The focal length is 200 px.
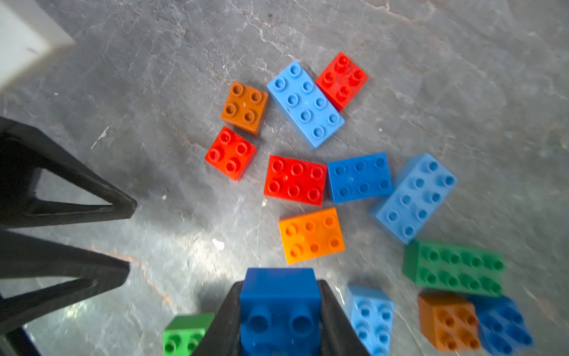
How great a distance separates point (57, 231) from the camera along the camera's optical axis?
18.5 cm

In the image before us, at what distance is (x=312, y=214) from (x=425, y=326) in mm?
131

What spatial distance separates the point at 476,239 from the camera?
0.17 meters

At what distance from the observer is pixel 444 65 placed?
180 mm

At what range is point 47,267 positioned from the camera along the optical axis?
0.09m

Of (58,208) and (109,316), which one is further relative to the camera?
(109,316)

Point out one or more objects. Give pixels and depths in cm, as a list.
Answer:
- dark blue brick (278,311): 7.7 cm

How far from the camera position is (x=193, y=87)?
7.33 inches

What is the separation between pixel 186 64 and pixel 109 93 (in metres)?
0.08

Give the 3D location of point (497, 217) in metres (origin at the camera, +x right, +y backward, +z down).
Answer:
(0.193, -0.175, 0.033)

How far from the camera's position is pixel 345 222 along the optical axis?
0.18m

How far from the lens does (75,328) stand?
0.599 feet

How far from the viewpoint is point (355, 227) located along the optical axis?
179 millimetres

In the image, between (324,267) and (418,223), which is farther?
(324,267)

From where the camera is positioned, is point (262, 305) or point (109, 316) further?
point (109, 316)

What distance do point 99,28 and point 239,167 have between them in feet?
0.62

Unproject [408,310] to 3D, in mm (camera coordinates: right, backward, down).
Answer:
(114, -176, 109)
